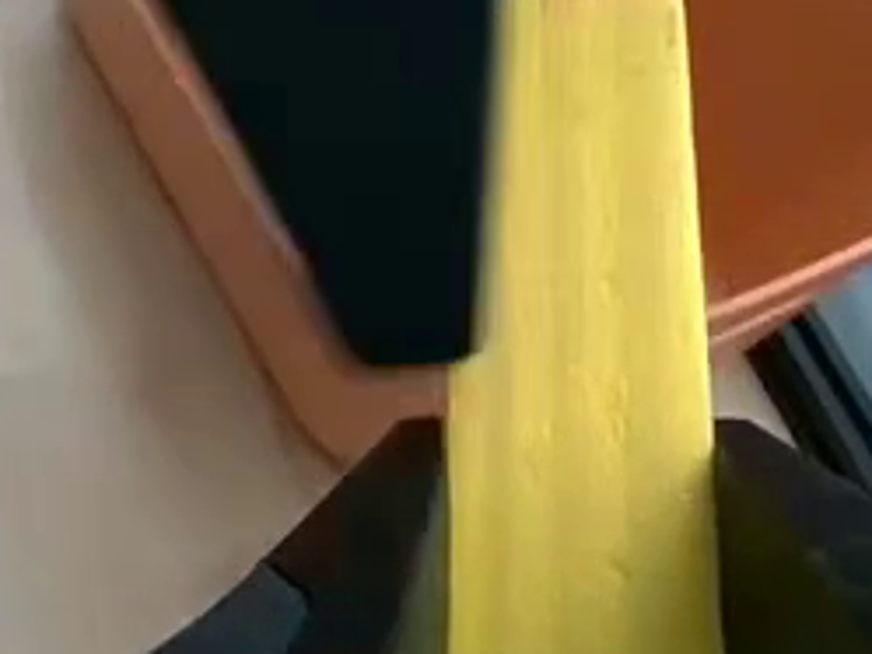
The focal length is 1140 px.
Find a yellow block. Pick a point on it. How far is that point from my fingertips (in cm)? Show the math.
Where the fingertips would meet: at (573, 464), depth ≈ 10.9 cm
Yellow block: at (586, 375), depth ≈ 10.3 cm
Ahead = object depth - fingertip depth = 10.3 - 10.9 = -0.6 cm
Right of the fingertips ≈ 0.1 cm
Down from the fingertips ≈ -0.9 cm
Total distance = √(ahead² + right² + down²) = √((-0.6)² + 0.1² + (-0.9)²) = 1.1 cm
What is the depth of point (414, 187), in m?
0.090
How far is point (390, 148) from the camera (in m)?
0.089
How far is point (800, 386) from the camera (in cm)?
35.4
